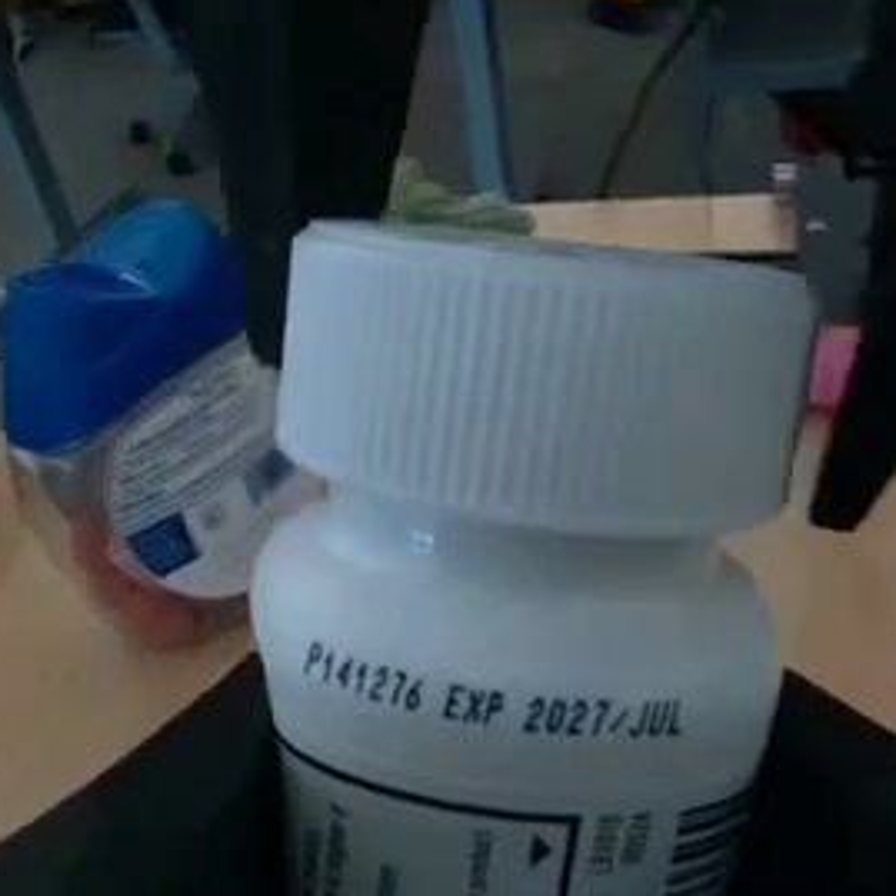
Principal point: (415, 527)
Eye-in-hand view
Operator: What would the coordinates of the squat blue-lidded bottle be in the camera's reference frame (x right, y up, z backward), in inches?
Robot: (-2.2, 0.9, -8.6)
